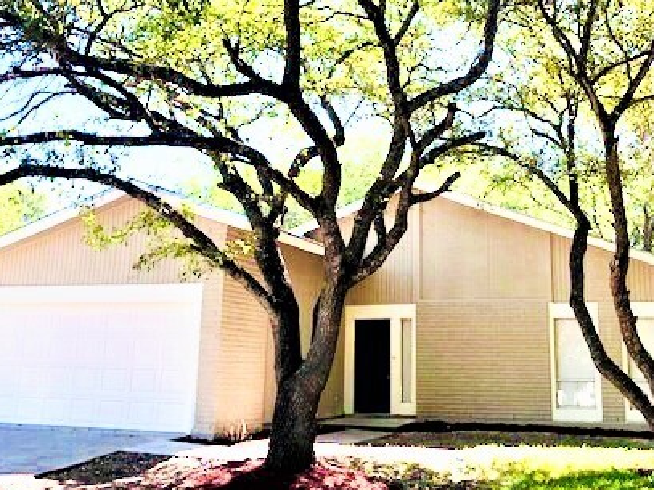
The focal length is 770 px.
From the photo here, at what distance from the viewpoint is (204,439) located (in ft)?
40.2

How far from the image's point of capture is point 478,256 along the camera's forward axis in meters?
15.4

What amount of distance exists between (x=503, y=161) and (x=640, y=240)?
48.7 feet

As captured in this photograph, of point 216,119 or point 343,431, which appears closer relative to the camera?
point 216,119

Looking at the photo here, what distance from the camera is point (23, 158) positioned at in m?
8.34

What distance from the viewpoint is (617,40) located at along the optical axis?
10.1m

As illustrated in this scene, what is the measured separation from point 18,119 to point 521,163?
6.49 metres

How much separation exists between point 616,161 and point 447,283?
6553 mm

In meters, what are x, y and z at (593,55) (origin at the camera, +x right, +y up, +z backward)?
(3.73, 2.65, -10.51)

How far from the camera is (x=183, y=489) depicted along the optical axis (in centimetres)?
837

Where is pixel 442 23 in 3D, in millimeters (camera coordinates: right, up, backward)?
(1609, 3085, -10542)

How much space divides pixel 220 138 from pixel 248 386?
21.6 feet

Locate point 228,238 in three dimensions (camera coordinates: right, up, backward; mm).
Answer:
(-1627, 115, -13053)

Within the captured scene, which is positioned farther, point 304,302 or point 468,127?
point 304,302

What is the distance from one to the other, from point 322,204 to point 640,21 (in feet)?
17.3

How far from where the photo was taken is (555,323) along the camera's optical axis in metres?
14.6

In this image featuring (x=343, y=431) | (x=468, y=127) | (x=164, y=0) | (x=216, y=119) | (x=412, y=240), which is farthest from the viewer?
(x=412, y=240)

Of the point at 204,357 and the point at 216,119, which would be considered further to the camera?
the point at 204,357

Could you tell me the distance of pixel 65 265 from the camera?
47.1ft

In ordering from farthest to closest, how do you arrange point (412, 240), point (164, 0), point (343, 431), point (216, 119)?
point (412, 240)
point (343, 431)
point (216, 119)
point (164, 0)

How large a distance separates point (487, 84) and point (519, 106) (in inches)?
26.4

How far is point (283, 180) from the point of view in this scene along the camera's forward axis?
818 centimetres

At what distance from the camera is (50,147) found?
8.16 meters
